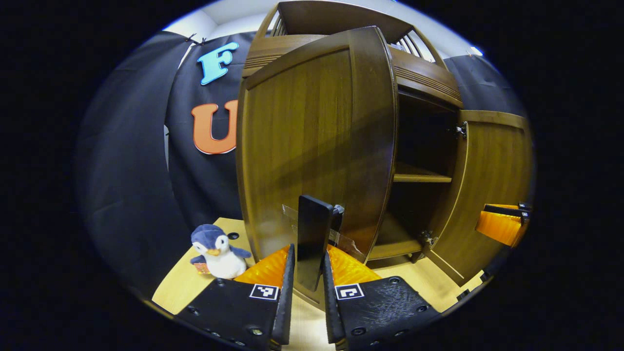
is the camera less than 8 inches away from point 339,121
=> yep
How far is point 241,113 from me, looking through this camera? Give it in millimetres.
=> Estimated at 248 millimetres.
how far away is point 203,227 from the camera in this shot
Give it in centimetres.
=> The depth is 29.3 centimetres.
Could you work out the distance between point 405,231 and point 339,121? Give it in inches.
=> approx 22.3 inches
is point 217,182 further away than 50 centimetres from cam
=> yep
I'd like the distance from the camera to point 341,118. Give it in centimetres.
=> 12.7 centimetres, roughly.
